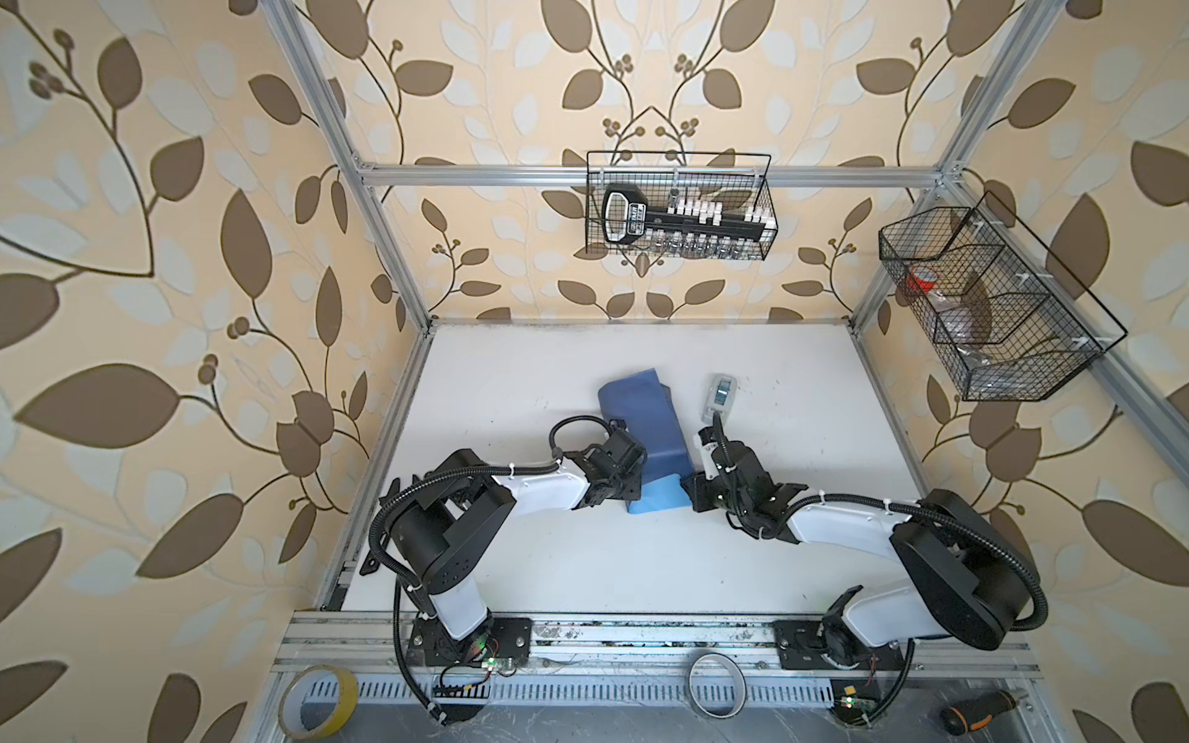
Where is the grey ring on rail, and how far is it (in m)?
(717, 685), 0.722 m
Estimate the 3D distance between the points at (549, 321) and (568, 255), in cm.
22.2
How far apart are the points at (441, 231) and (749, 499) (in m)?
0.872
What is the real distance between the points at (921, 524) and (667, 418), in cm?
51.7
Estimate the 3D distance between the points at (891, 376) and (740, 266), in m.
0.478
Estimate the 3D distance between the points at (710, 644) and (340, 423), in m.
0.811
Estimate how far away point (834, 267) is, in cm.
112.5
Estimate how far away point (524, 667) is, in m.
0.732
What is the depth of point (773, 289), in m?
1.182
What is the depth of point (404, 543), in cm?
47.9
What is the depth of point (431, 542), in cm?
46.8
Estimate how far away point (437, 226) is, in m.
1.051
